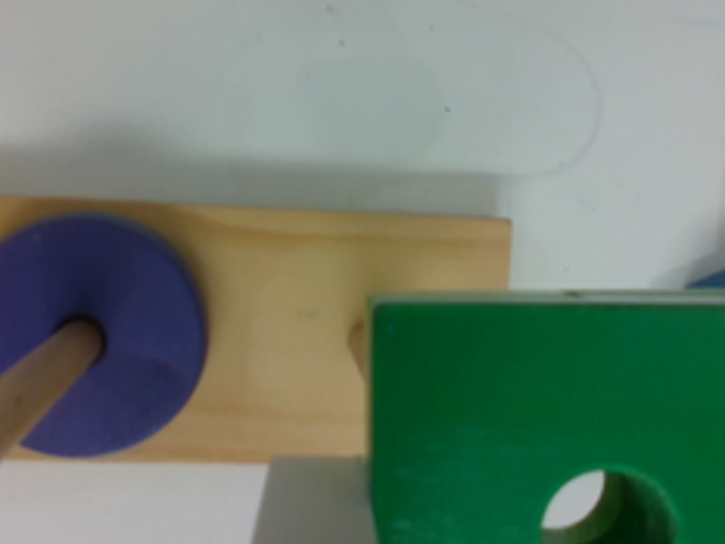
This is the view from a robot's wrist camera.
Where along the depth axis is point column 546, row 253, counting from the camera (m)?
About 0.342 m.

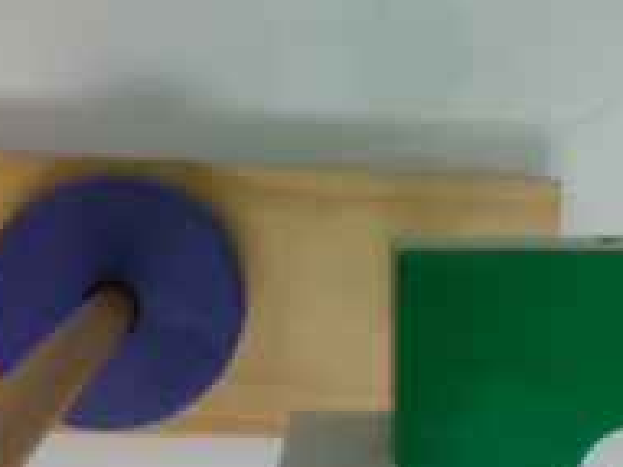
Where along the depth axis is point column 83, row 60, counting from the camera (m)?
About 0.329 m.

